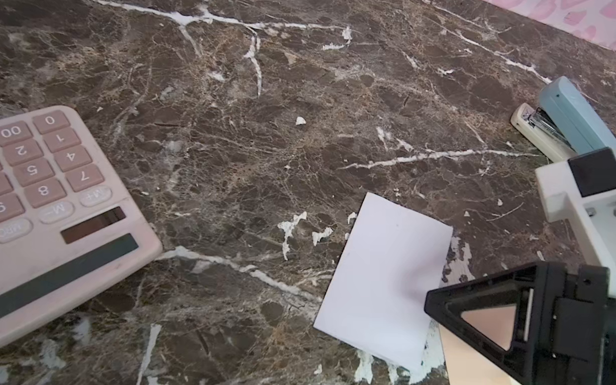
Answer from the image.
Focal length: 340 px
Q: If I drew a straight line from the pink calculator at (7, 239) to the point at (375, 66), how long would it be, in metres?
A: roughly 0.347 metres
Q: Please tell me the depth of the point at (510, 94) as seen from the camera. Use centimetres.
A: roughly 44.3 centimetres
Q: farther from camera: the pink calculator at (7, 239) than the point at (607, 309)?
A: yes
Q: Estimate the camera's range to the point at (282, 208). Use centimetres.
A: roughly 28.9 centimetres
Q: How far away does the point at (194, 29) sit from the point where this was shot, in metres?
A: roughly 0.356 metres
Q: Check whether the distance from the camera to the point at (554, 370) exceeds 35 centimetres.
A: no
